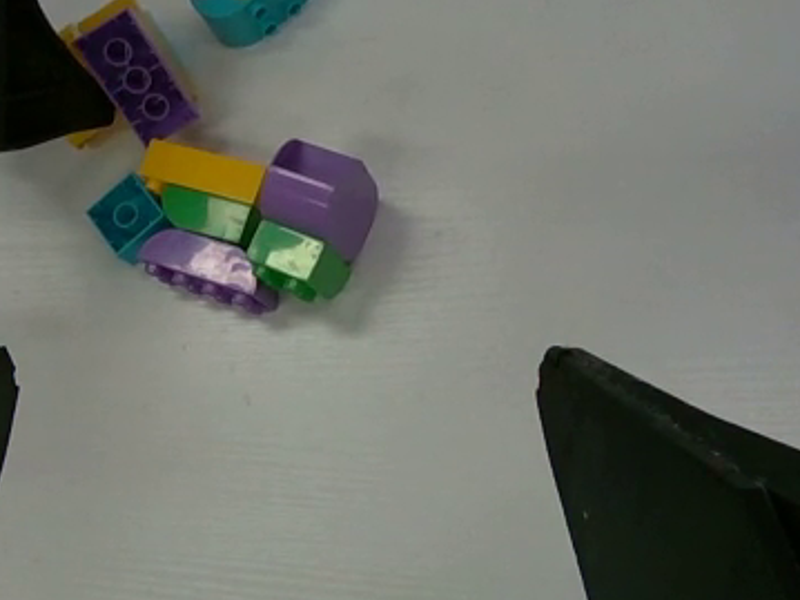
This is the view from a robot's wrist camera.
Taking its longest dimension, the purple brick seen at (116, 50) measures about 2.4in.
A gripper closing on the small green brick seen at (295, 262) needs an opening of about 1.0in.
The actual distance between the purple brick seen at (116, 50) and the small green brick seen at (295, 262) is close to 5.5in.
The small teal square seen at (128, 217) appears at a camera distance of 17.2in.
The purple brick seen at (116, 50) is approximately 1.2in in width.
The small teal square seen at (128, 217) has a width of 1.3in.
